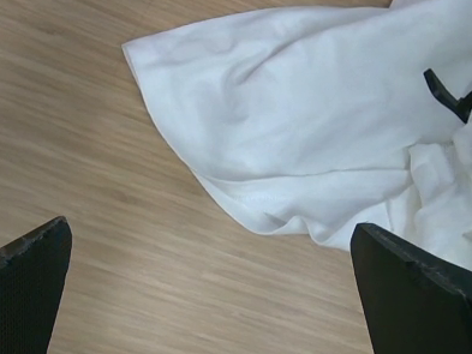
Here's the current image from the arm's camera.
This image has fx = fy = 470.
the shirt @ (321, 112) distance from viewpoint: 35.7 centimetres.
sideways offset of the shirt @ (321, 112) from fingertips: 7.7 centimetres right.
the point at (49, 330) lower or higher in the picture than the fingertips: Lower.
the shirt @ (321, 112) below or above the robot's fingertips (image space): Above.
